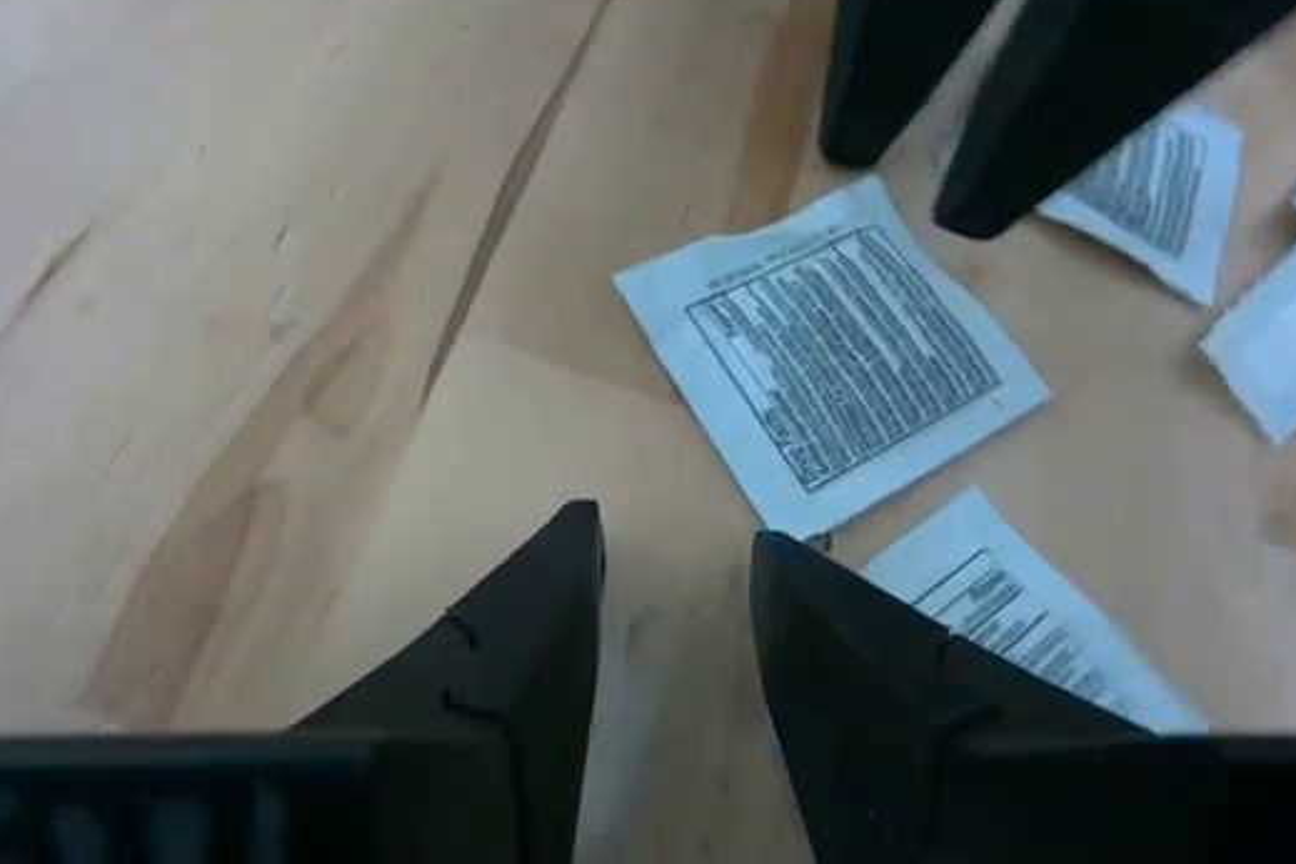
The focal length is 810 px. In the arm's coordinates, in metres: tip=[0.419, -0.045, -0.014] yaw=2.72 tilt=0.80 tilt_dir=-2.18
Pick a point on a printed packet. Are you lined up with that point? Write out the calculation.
Printed packet: at (827, 353)
Where the gripper would land, going straight down: (659, 573)
Error right in the image ≈ 0.027 m
Error up in the image ≈ 0.036 m
Image right, in the arm's axes = (cos(yaw), sin(yaw)) = (cos(2.72), sin(2.72)) = (-0.912, 0.409)
Image up, in the arm's axes = (-sin(yaw), cos(yaw)) = (-0.409, -0.912)
Move = error right · image right + error up · image up = 0.027 · (-0.912, 0.409) + 0.036 · (-0.409, -0.912) = (-0.039, -0.022) m
New position = tip + move = (0.419, -0.045) + (-0.039, -0.022) = (0.380, -0.067) m
Length of the move = √((-0.039)² + (-0.022)²) = 0.045 m
Lined up (within 0.02 m)? 0.045 ≥ 0.02, so no
